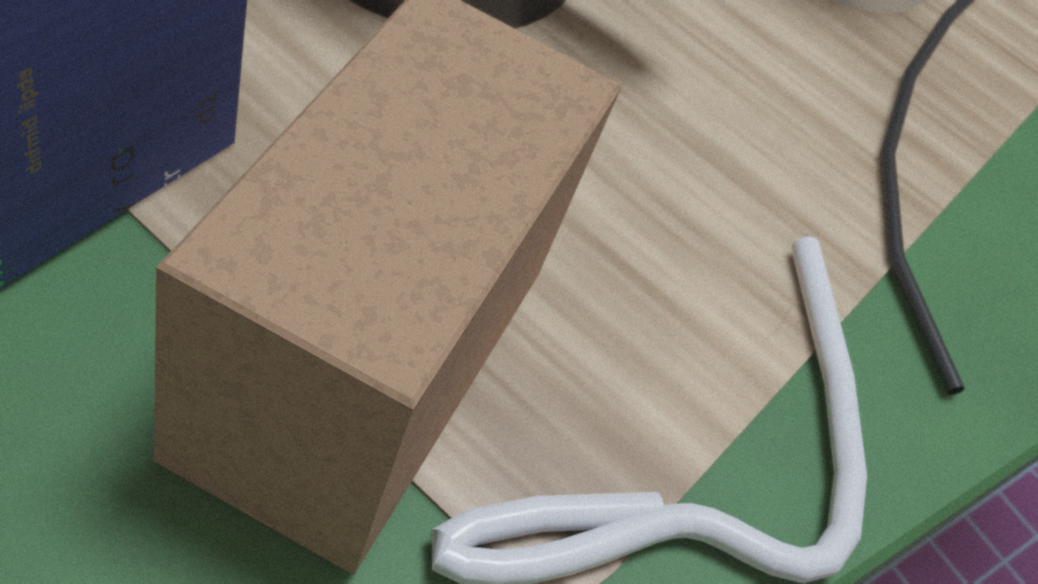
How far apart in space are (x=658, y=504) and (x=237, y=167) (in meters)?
0.109

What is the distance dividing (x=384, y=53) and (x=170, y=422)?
0.223 ft

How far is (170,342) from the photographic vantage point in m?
0.168

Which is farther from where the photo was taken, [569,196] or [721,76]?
[721,76]

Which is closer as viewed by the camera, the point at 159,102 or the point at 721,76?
the point at 159,102

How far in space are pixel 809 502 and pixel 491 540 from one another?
67mm

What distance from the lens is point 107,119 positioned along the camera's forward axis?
203 millimetres

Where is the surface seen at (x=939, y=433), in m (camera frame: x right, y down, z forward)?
(0.089, 0.030, 0.248)

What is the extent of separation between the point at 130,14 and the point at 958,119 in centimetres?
21.8

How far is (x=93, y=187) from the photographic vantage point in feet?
0.700

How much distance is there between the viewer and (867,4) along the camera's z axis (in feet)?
1.082

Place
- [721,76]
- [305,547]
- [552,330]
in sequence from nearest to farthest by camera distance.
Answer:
[305,547]
[552,330]
[721,76]

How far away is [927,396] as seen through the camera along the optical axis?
0.832 feet

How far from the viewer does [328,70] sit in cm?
26.4

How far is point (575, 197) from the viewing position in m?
0.260

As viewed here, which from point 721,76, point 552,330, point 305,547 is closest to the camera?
point 305,547

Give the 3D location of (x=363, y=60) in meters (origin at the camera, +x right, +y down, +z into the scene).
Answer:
(-0.025, -0.037, 0.187)

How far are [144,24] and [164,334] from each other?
0.059 meters

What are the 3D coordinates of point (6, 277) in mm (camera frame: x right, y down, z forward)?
(-92, -3, 210)

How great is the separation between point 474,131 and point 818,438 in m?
0.104

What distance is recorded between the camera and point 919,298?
0.263m

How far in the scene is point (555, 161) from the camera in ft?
0.606

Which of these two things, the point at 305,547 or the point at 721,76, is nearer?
the point at 305,547
